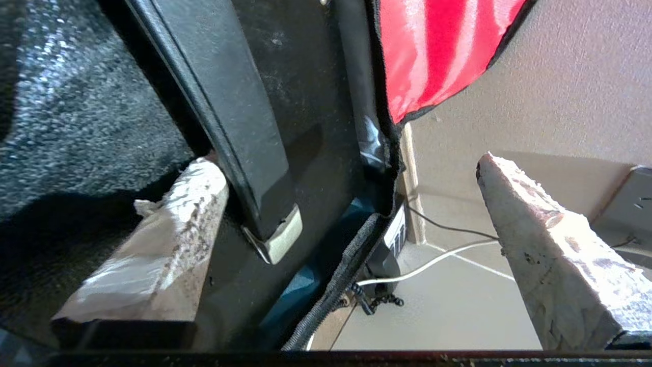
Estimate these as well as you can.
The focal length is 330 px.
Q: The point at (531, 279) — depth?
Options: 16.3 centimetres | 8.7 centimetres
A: 8.7 centimetres
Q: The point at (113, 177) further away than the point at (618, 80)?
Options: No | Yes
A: No
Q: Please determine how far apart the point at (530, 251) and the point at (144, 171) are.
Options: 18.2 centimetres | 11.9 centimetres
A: 11.9 centimetres
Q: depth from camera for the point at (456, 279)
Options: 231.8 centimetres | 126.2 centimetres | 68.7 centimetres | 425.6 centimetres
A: 68.7 centimetres
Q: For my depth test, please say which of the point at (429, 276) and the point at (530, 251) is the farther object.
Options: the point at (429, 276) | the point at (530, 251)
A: the point at (429, 276)
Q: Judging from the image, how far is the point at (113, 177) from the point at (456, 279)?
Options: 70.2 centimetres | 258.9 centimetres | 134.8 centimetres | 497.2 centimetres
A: 70.2 centimetres
